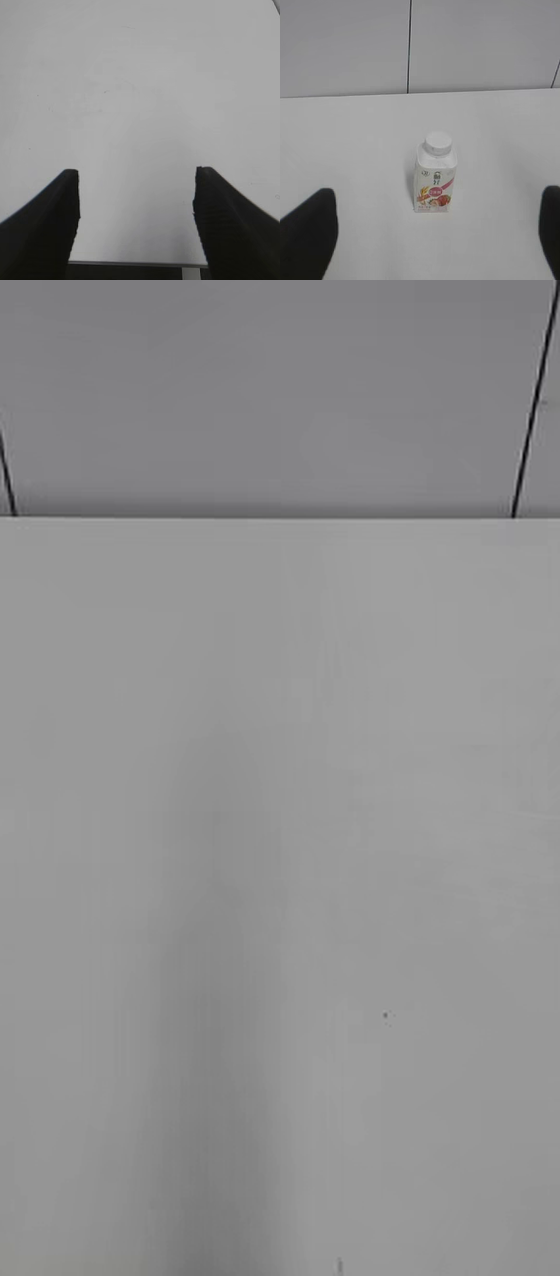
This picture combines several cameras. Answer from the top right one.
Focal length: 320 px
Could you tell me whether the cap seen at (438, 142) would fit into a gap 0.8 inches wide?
no

